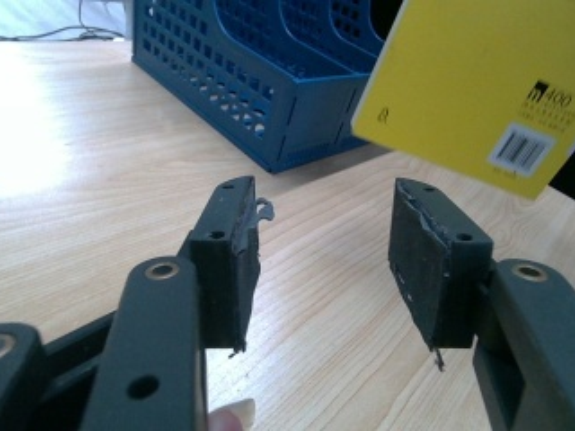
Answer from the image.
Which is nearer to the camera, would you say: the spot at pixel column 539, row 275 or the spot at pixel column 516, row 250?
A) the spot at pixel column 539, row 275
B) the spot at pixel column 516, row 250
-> A)
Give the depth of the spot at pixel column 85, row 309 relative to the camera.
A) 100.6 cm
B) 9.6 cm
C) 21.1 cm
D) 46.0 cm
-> C)
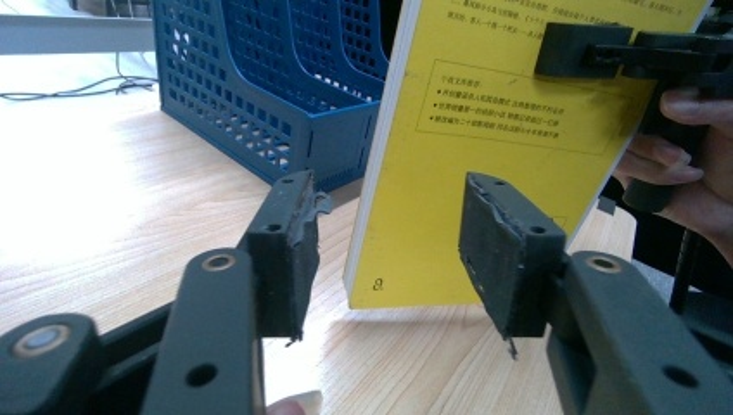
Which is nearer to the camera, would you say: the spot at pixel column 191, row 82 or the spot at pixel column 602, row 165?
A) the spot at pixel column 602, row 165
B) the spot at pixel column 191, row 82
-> A)
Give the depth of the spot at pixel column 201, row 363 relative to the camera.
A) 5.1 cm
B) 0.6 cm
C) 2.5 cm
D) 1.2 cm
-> A)
